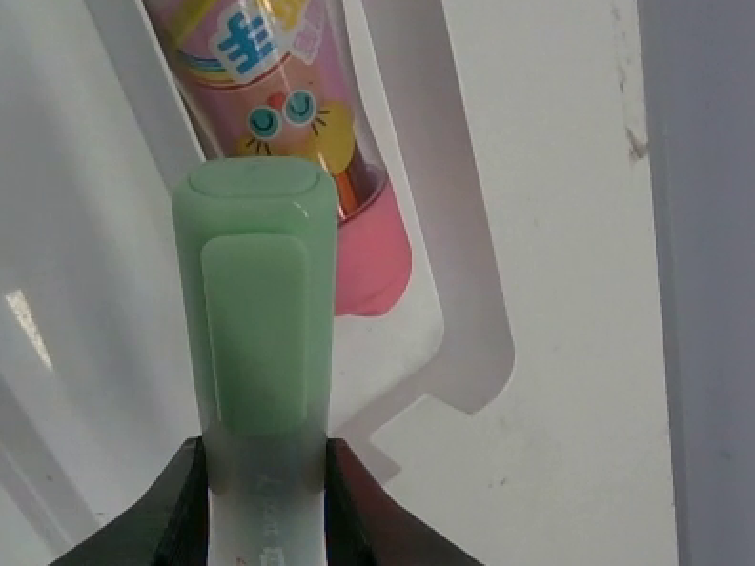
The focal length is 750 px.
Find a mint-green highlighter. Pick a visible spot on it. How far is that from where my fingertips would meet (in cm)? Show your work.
Where the fingertips would meet: at (267, 432), depth ≈ 14.9 cm
Mint-green highlighter: at (252, 216), depth ≈ 9.7 cm
Ahead = object depth − fingertip depth = 9.7 − 14.9 = -5.2 cm
Right of the fingertips ≈ -0.1 cm
Down from the fingertips ≈ -3.4 cm
Straight-line distance = √(ahead² + right² + down²) = √((-5.2)² + (-0.1)² + (-3.4)²) = 6.2 cm
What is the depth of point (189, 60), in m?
0.17
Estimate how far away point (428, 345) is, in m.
0.29
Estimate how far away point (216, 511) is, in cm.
14.6
